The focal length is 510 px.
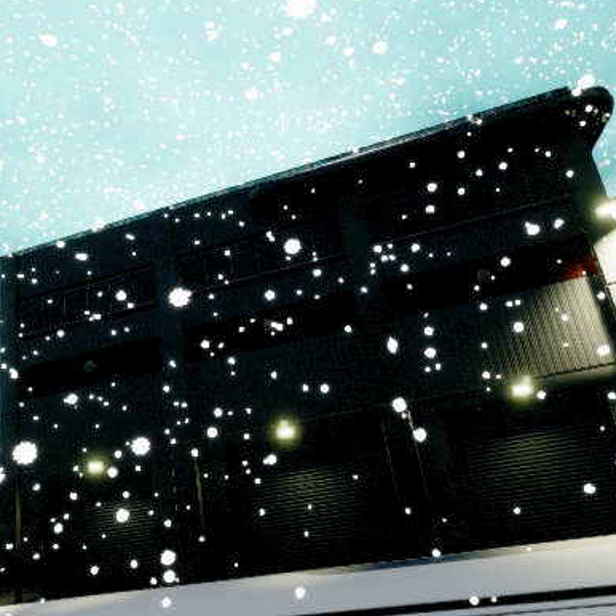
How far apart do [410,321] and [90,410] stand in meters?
13.3

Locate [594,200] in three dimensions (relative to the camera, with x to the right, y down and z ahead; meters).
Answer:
(9.65, -3.63, 18.12)

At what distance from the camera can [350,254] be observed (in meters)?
19.5

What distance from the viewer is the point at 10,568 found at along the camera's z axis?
19142mm

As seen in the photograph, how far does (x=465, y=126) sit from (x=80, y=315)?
1725 centimetres

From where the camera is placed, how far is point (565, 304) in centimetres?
1761

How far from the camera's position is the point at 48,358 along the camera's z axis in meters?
21.5

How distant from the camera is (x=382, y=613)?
11.4 meters

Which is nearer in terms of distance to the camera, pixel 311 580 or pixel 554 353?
pixel 311 580

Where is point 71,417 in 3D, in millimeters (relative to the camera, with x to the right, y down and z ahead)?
(-9915, 4568, 20541)

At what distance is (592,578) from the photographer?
11.3 metres

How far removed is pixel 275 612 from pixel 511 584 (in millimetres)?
5571

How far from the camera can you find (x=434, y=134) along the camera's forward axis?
1882cm

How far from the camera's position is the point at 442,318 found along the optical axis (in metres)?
18.4

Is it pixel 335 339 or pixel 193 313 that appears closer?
pixel 335 339

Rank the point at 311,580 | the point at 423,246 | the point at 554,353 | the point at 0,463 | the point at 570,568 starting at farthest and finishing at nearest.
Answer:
the point at 0,463 > the point at 423,246 > the point at 554,353 > the point at 311,580 > the point at 570,568

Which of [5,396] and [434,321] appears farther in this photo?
[5,396]

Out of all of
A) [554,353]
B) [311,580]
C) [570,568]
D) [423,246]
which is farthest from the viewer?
[423,246]

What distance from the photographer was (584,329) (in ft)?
56.7

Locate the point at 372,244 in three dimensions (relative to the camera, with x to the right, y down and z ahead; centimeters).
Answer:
(237, -236, 1964)

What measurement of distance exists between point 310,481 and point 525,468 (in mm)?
7147

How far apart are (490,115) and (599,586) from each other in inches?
580

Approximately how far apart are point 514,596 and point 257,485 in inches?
386
